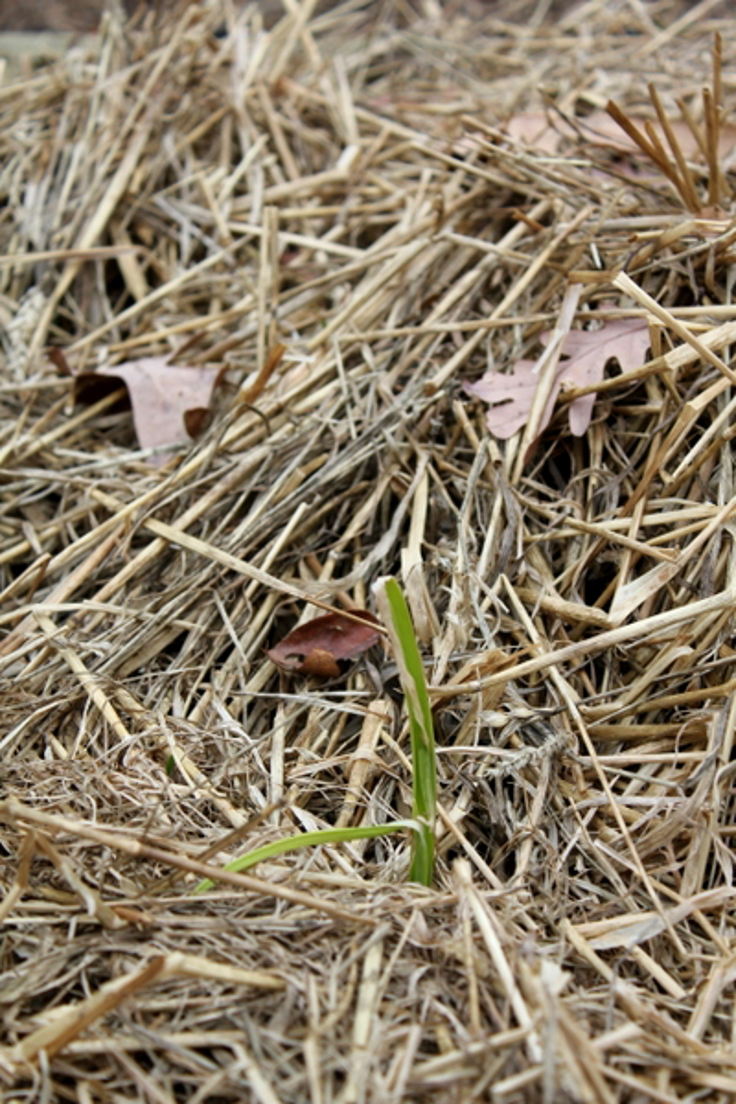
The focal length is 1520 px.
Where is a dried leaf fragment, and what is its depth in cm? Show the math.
Pixel: (569, 372)
Edge pixels: (486, 414), (648, 332)
Size in the image = √((648 - 486)² + (414 - 332)²) = 182 px
Actual size ≈ 8.0 cm
Depth = focal length × actual size / size in the image = 1520 × 8.0 / 182 = 66.8 cm
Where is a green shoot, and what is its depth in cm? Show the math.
Pixel: (418, 759)
Edge pixels: (352, 839), (400, 589)
Size in the image = √((400 - 352)² + (839 - 589)²) = 255 px
Actual size ≈ 9.0 cm
Depth = focal length × actual size / size in the image = 1520 × 9.0 / 255 = 53.6 cm
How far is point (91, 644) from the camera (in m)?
0.634
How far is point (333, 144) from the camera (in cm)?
87.2
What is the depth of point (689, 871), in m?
0.556
